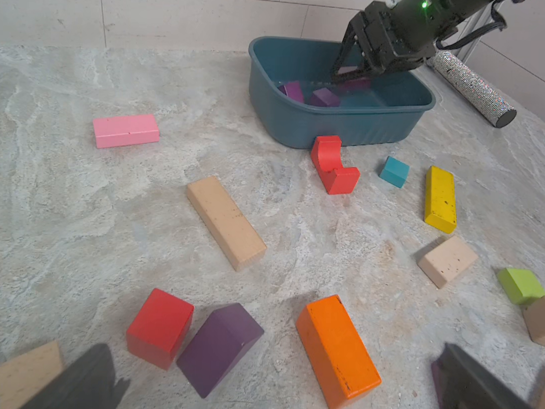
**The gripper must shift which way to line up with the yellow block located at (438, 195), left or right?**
Right

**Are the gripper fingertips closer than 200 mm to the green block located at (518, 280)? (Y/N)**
N

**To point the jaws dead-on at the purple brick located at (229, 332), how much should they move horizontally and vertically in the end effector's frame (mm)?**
Left: 33 mm; down: 101 mm

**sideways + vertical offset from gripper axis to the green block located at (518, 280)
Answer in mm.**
Right: 227 mm; down: 155 mm

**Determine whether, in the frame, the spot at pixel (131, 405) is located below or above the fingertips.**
Below

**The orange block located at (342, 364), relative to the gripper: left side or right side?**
Right

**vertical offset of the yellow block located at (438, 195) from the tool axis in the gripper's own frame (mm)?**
Down: 121 mm

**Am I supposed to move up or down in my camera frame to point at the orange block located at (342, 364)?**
Down

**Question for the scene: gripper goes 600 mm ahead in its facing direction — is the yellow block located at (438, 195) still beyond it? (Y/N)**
N

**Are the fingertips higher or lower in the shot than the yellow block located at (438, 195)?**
Lower

